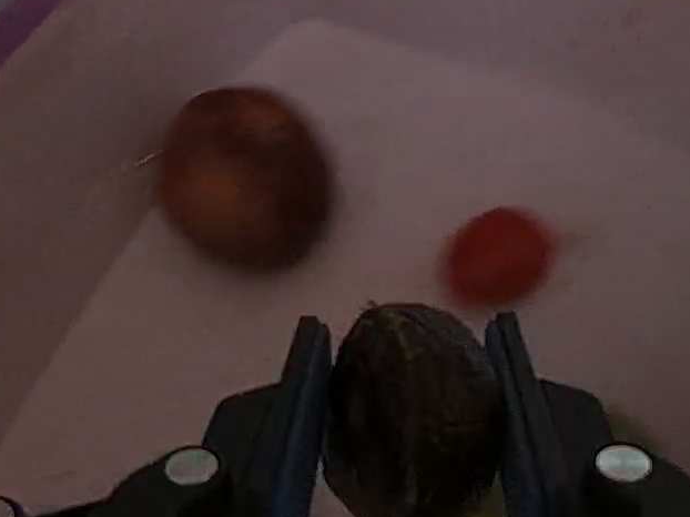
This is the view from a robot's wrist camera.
Prompt: Before I do anything, I need to know how wide the tomato seen at column 503, row 253 is.
[A] 39 mm [B] 23 mm
Response: A

Prompt: Where along the depth axis is the tomato seen at column 503, row 253, counting from the camera?
[A] 455 mm [B] 226 mm
Response: B

